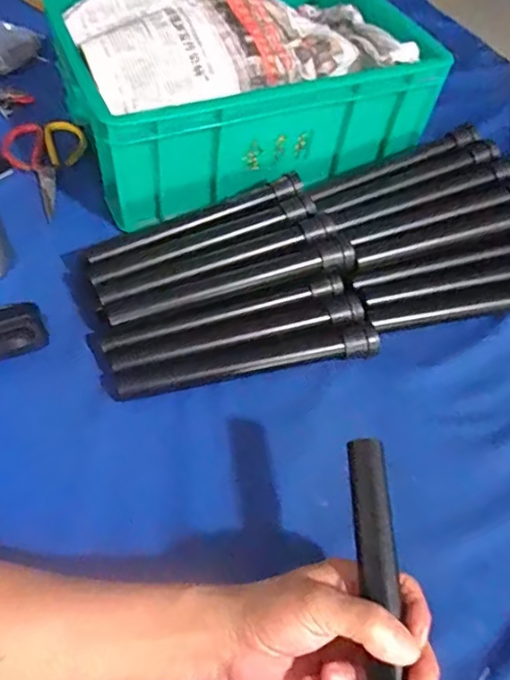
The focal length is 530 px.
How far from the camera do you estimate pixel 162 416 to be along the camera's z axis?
0.48 metres

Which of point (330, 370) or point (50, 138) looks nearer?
point (330, 370)

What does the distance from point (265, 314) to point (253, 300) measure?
0.02 m

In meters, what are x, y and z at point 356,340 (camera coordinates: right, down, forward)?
(0.095, 0.001, 0.514)

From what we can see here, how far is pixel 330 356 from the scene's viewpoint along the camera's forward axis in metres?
0.51

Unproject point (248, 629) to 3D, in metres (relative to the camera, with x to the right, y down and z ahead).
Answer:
(-0.004, 0.175, 0.323)

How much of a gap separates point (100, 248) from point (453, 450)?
1.270ft

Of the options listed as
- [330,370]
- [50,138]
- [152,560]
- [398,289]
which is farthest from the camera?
[50,138]

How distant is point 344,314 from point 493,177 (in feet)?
0.84

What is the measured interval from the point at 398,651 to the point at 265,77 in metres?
0.54

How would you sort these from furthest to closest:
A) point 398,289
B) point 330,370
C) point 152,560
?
point 398,289 → point 330,370 → point 152,560

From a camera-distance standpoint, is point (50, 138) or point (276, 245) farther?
point (50, 138)

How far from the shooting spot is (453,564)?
1.386ft

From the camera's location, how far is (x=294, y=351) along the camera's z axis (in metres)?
0.51

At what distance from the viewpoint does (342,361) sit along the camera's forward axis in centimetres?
51.3

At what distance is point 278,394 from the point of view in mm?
489

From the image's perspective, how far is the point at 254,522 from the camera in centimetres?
43.2

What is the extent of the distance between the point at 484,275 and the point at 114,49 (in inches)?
17.84

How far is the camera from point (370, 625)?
0.30m

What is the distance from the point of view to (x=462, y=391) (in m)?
0.52

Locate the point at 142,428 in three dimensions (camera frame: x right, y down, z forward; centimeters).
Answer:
(-10.2, 8.1, 47.8)

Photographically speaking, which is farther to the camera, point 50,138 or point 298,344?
point 50,138

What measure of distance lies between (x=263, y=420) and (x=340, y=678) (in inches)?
8.25
